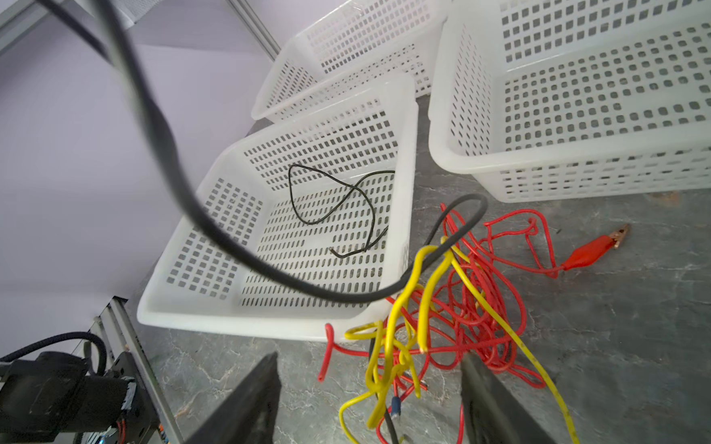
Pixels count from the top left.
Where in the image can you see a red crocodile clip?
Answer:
592,248
